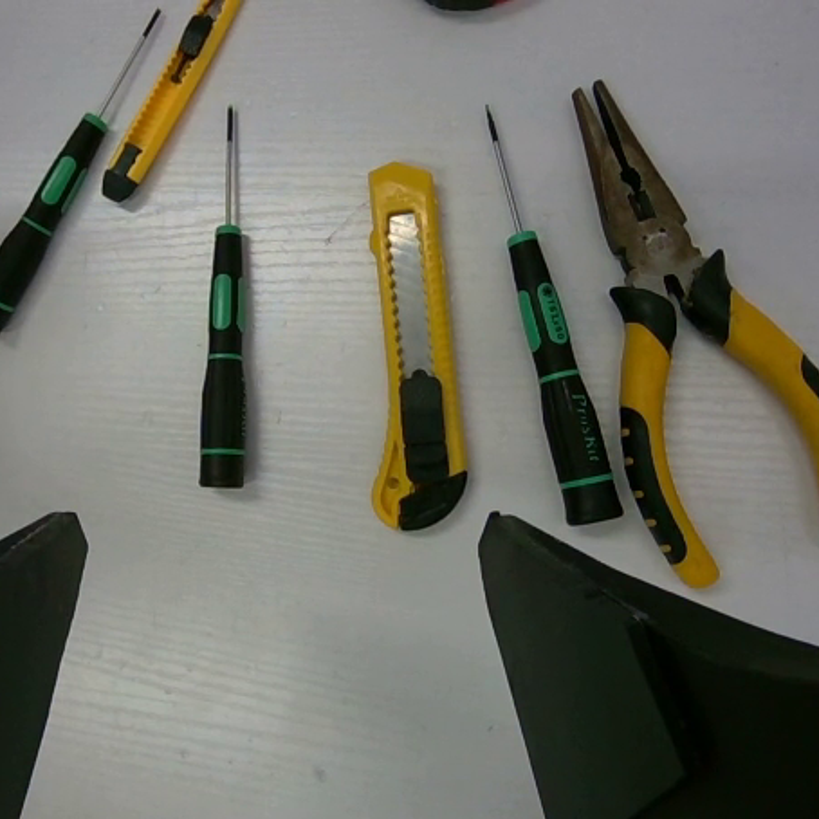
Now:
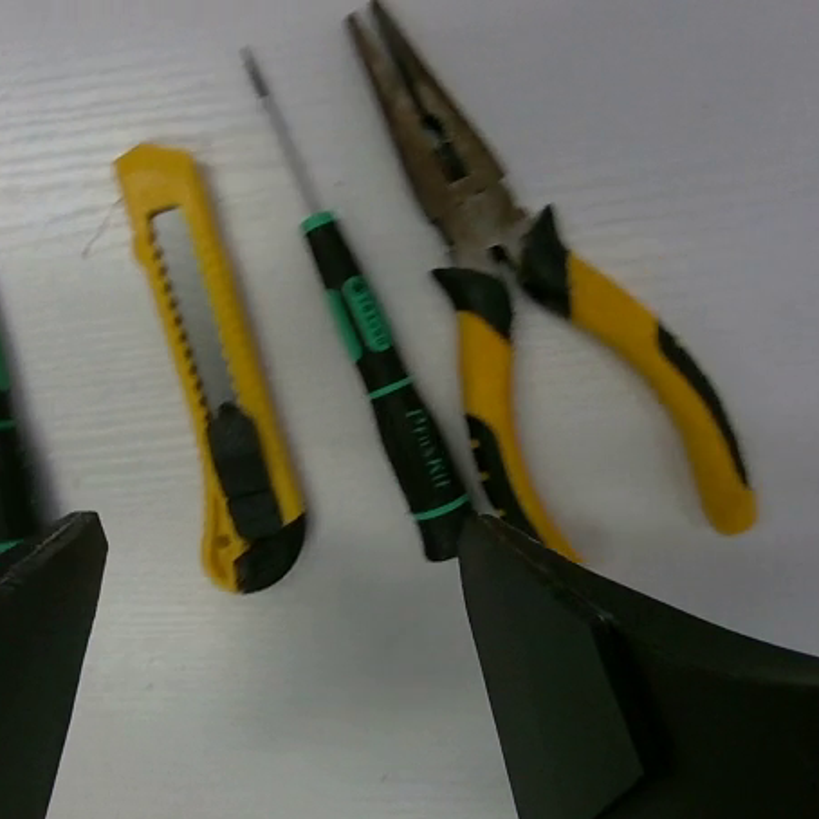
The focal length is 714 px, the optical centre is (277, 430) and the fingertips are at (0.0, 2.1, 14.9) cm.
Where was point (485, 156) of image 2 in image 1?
[671, 204]
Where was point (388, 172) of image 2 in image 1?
[587, 209]
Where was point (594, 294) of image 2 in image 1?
[750, 324]
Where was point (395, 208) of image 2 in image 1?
[589, 237]
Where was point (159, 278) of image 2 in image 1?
[386, 264]
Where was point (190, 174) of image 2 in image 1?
[428, 188]
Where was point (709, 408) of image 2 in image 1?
out of view
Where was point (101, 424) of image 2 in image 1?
[311, 373]
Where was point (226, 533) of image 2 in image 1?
[397, 475]
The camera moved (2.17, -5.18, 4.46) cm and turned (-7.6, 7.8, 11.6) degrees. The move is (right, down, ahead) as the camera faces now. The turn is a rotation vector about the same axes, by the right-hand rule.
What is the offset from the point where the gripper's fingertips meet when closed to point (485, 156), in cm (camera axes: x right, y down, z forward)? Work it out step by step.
Match in image 1: (671, 204)
Lens distortion: small
Corrected for the turn = (671, 204) rotated by (7.6, -7.8, -11.6) degrees = (510, 46)
Shift in y = 46 − 156 = -110 px
Pixels from centre = 46 − 430 = -384 px
Depth = (focal length × move down − pixels from centre × move ahead) ÷ shift = (714 × (-5.18) − (-384) × 4.46) ÷ (-110) = (-3698.52 − (-1712.64)) ÷ (-110) = -1985.88 ÷ (-110) = 18.1 cm
Right of the camera = (x − centre x) × depth ÷ focal length = (485 − 277) × 18.1 ÷ 714 = 5.3 cm
Down from the camera = (y − centre y) × depth ÷ focal length = (156 − 430) × 18.1 ÷ 714 = -6.9 cm
From the fingertips = (right, down, depth) − fingertips = (5.3, -6.9, 18.1) − (0.0, 2.1, 14.9) = (5.3, -9.0, 3.2) cm
Would the fingertips close on that exact spot? no
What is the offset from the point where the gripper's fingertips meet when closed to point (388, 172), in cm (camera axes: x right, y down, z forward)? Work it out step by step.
Match in image 1: (587, 209)
Lens distortion: small
Corrected for the turn = (587, 209) rotated by (7.6, -7.8, -11.6) degrees = (432, 63)
Shift in y = 63 − 172 = -109 px
Pixels from centre = 63 − 430 = -367 px
Depth = (focal length × move down − pixels from centre × move ahead) ÷ shift = (714 × (-5.18) − (-367) × 4.46) ÷ (-109) = (-3698.52 − (-1636.82)) ÷ (-109) = -2061.7 ÷ (-109) = 18.9 cm
Right of the camera = (x − centre x) × depth ÷ focal length = (388 − 277) × 18.9 ÷ 714 = 2.9 cm
Down from the camera = (y − centre y) × depth ÷ focal length = (172 − 430) × 18.9 ÷ 714 = -6.8 cm
From the fingertips = (right, down, depth) − fingertips = (2.9, -6.8, 18.9) − (0.0, 2.1, 14.9) = (2.9, -8.9, 4.0) cm
Would the fingertips close on that exact spot? no
